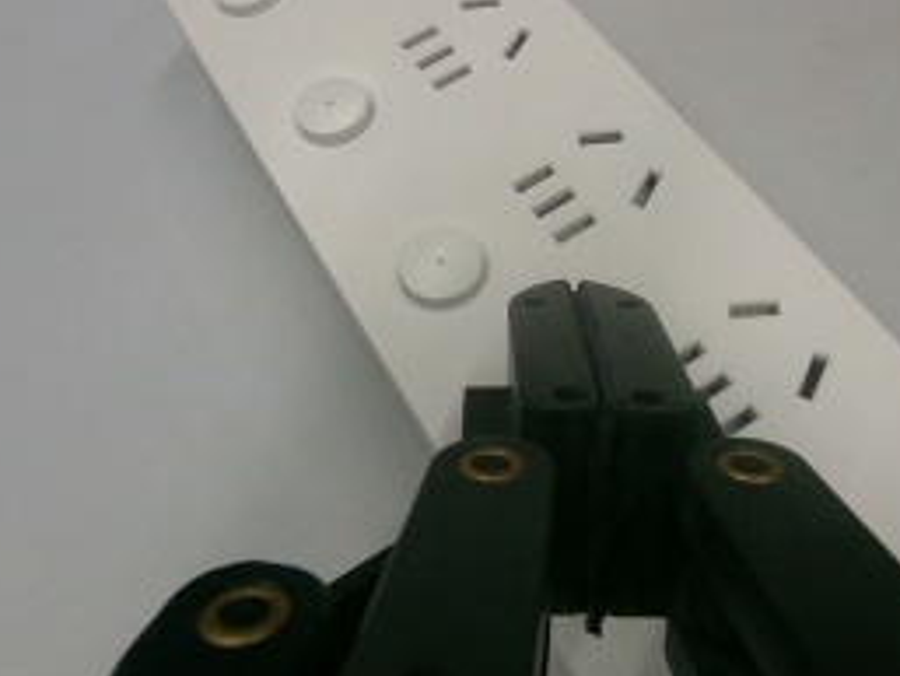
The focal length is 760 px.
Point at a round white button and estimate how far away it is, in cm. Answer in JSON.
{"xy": [446, 267], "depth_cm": 12.6}
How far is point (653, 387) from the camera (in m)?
0.085
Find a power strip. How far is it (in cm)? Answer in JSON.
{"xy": [548, 155], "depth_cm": 13.3}
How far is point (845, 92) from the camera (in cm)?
16.8
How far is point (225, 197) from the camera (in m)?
0.177
